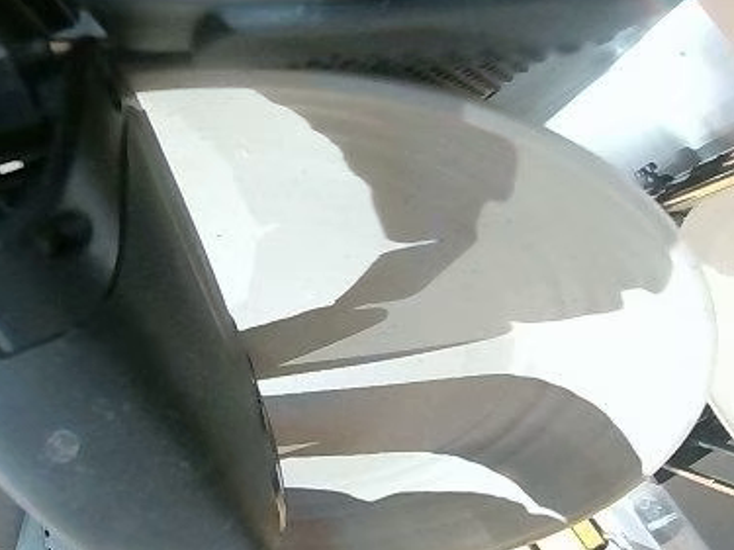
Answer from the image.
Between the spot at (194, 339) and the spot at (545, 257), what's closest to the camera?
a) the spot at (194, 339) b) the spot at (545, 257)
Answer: a) the spot at (194, 339)
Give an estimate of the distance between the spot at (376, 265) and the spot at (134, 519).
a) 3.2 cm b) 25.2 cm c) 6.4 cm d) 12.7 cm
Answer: c) 6.4 cm
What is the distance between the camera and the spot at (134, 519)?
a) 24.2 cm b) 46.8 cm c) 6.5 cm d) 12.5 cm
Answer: c) 6.5 cm
